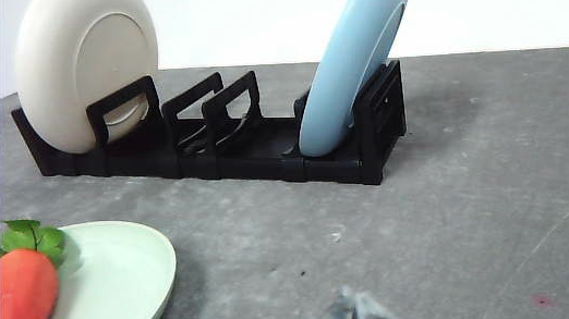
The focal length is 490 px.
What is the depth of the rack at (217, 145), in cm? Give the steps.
True size ≈ 10.6 cm
Edge pixels: (206, 79), (212, 179)
Apparent size = √((212 − 206)² + (179 − 79)²) = 100 px
Depth = focal length × true size ÷ apparent size = 490 × 10.6 ÷ 100 = 51.9 cm
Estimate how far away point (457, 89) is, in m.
0.606
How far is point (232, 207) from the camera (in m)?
0.440
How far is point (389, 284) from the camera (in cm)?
32.4
